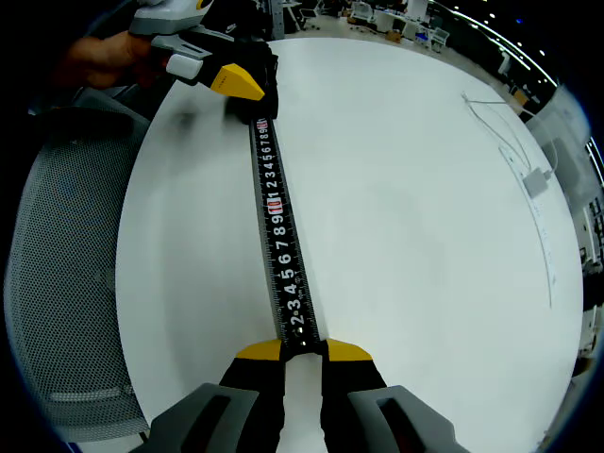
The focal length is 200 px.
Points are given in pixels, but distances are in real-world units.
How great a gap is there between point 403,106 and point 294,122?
0.458 feet

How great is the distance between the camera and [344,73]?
205 mm

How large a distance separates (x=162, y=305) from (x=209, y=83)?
0.199 metres

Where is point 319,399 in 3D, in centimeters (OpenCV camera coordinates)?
(1.0, 11.3, 10.8)

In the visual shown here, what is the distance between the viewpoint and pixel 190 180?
0.159 meters

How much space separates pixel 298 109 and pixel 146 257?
0.211m

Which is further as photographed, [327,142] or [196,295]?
[327,142]

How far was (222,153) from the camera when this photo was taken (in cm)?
16.6

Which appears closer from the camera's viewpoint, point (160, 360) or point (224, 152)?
point (160, 360)

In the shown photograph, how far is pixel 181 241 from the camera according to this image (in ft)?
0.470

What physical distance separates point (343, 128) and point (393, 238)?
11.4 centimetres

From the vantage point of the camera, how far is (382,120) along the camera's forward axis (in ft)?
0.572

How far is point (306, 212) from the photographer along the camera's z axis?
146mm

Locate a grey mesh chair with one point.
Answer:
(66, 312)

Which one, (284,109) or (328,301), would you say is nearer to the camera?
(328,301)

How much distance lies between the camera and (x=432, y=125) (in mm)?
175

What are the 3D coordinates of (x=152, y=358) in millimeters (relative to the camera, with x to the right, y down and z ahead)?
(-136, 106, 115)

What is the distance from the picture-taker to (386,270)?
0.133 m
